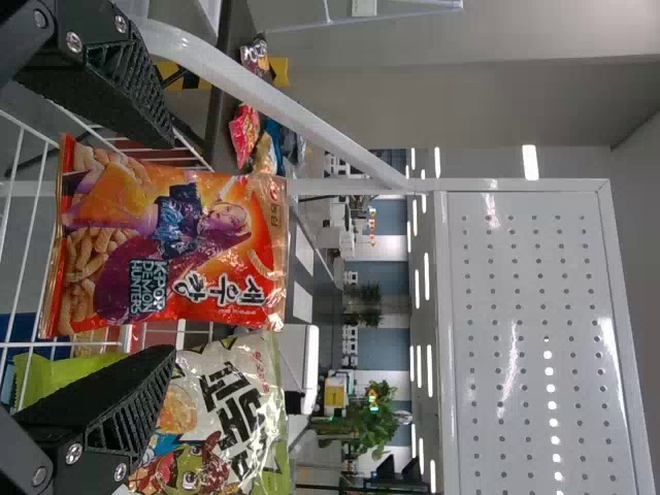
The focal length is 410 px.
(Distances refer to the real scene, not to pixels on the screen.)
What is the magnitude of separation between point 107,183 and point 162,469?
25.3 cm

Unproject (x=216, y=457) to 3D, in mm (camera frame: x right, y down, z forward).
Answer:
(-107, 193, 365)

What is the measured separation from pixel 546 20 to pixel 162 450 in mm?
2104

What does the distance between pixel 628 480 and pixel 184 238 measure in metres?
0.472

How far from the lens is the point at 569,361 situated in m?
0.403

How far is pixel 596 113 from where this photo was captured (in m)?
2.067

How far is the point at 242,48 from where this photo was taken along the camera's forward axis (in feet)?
4.517

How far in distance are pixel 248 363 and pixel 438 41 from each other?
5.997 feet

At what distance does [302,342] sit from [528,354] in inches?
120.19

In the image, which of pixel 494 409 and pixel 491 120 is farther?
pixel 491 120

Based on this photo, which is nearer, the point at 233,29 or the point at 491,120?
the point at 233,29

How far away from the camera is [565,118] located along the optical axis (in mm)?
2127

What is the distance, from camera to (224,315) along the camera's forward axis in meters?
0.394

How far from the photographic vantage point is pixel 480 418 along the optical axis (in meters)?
0.399

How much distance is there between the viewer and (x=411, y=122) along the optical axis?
89.55 inches

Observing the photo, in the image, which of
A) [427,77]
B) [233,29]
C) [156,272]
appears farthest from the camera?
[427,77]

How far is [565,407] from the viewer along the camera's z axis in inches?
15.54

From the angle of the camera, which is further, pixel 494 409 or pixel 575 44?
pixel 575 44

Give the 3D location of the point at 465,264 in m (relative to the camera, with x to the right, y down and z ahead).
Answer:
(0.140, 0.021, 0.433)

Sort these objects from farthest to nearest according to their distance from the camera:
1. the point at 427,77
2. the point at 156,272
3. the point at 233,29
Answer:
the point at 427,77 > the point at 233,29 > the point at 156,272

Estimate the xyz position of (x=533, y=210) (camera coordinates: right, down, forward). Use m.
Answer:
(0.216, -0.037, 0.438)

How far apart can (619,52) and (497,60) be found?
48.3 centimetres

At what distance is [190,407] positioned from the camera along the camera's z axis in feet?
1.205
